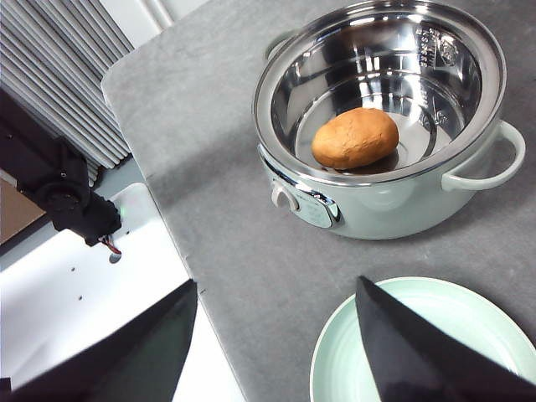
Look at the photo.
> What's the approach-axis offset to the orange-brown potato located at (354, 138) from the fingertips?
28.2 cm
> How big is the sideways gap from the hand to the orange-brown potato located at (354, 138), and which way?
8.2 cm right
